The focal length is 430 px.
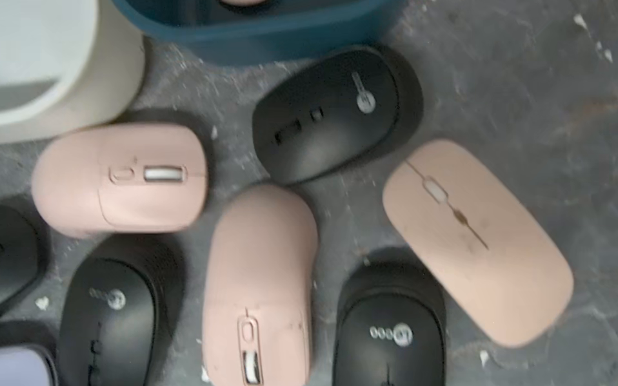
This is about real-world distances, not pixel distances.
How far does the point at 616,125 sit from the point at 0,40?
1.253ft

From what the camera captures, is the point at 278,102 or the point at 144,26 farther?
the point at 278,102

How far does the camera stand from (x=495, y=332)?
0.214m

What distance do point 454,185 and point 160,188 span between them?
0.158m

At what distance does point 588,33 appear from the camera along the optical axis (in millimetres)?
236

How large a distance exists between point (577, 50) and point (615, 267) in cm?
11.6

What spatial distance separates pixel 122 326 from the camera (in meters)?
0.240

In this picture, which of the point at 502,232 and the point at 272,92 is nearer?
the point at 502,232

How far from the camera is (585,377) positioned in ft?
0.716

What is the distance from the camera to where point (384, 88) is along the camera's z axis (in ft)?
0.735

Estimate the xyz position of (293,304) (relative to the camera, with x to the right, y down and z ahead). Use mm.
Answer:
(-7, 53, 221)

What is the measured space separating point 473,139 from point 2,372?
11.39 inches

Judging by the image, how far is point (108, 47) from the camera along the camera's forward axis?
0.241 meters

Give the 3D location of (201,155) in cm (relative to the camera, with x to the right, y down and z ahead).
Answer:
(-6.0, -2.0, 25.5)

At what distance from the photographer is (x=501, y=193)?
0.708 feet

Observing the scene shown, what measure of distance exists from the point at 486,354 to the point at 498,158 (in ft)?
0.337

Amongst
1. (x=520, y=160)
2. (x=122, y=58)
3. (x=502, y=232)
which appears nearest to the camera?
(x=502, y=232)

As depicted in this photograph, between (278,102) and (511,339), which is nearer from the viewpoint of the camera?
(511,339)

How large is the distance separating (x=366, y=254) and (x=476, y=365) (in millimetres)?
83

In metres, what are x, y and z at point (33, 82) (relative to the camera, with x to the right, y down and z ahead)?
(-0.173, -0.066, 0.296)

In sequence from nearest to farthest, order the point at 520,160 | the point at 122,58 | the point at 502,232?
the point at 502,232 → the point at 520,160 → the point at 122,58

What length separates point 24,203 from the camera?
0.958 ft

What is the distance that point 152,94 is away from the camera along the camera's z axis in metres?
0.284
